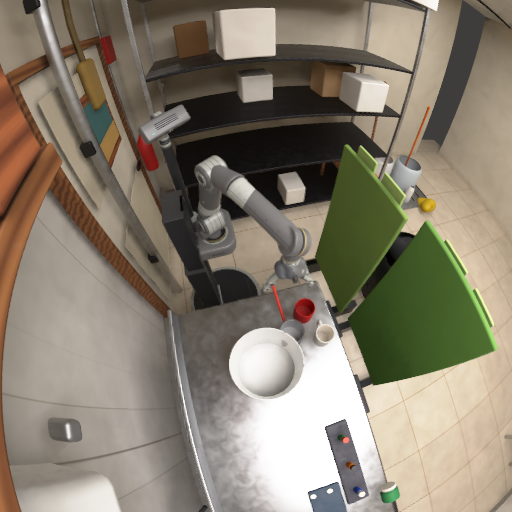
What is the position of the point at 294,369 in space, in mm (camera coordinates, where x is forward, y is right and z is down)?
(1047, 180, 531)

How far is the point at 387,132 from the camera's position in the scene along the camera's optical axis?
121.94 inches

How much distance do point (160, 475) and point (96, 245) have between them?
1.379 meters

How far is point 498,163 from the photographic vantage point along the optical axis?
2.378 meters

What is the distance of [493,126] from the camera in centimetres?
220.0

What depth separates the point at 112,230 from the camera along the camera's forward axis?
1243 mm

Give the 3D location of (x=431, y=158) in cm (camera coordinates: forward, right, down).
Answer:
(356.2, 336.5, -187.0)

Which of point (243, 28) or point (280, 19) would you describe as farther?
point (280, 19)

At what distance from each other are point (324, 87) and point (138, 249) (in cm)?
214.0

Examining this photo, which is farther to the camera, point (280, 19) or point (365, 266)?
point (280, 19)

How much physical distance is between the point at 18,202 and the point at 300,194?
8.383 ft

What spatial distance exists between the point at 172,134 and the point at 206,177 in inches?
46.63

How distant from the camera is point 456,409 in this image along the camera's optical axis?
145.1 cm

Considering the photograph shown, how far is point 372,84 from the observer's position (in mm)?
1534

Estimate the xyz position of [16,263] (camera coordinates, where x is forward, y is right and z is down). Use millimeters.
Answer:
(192, -288, 9)

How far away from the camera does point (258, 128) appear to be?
2.711 m

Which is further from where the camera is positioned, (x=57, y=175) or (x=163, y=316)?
(x=163, y=316)

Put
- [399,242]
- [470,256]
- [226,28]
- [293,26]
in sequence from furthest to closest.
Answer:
[470,256] > [293,26] > [399,242] > [226,28]

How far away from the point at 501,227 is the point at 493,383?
8.965 ft

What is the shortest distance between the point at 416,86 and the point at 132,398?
4.662 metres

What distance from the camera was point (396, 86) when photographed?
2.410 m

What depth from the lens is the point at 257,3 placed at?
1424 mm

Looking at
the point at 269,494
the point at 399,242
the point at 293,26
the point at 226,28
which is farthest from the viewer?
the point at 293,26
